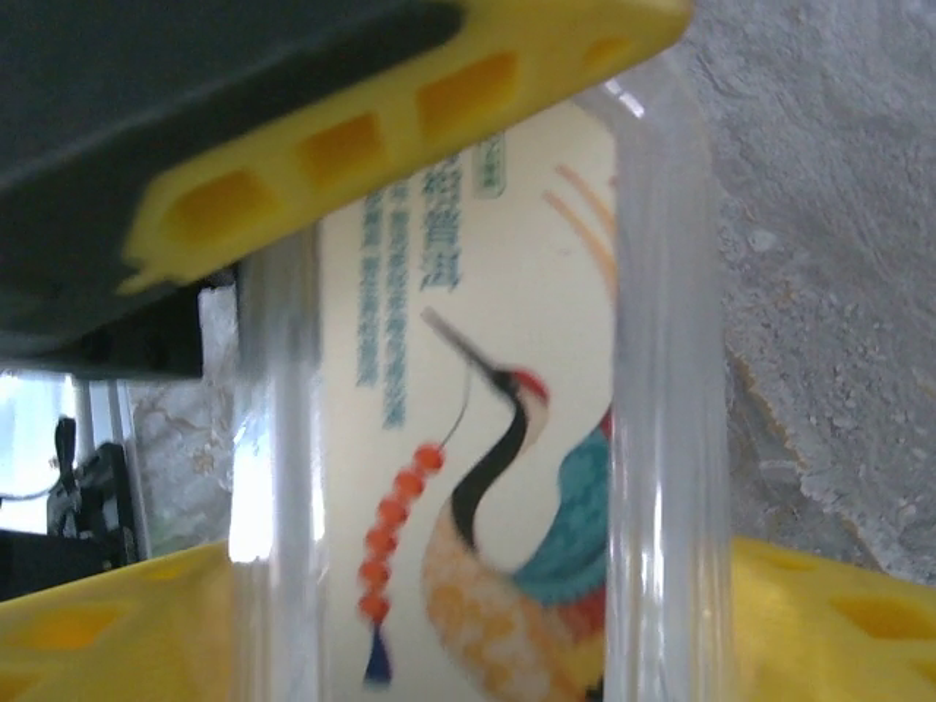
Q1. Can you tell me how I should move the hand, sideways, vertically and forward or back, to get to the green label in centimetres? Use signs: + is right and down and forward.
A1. [+0.1, -6.4, +0.3]

